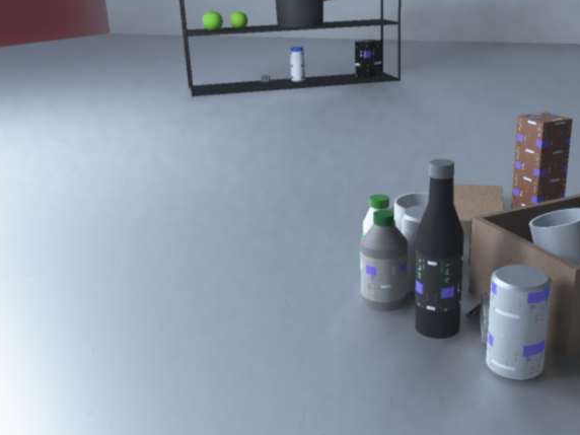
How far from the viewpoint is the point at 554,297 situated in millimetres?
785

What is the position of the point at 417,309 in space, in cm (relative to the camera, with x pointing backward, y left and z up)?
(-85.5, -16.9, -12.2)

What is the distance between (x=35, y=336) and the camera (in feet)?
3.01

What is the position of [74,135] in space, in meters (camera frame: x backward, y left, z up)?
(-2.083, 0.674, 0.257)

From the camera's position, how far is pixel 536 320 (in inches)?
28.24

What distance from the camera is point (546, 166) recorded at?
45.57 inches

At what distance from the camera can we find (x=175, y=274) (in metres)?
1.08

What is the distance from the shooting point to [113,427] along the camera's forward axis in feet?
2.36

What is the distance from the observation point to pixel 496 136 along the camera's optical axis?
1.81m

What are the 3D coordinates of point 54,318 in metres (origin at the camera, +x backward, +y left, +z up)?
(-0.960, 0.339, -0.146)

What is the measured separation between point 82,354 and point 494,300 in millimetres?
526

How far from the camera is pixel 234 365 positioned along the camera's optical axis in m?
0.82

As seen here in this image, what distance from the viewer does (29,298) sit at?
102.6cm
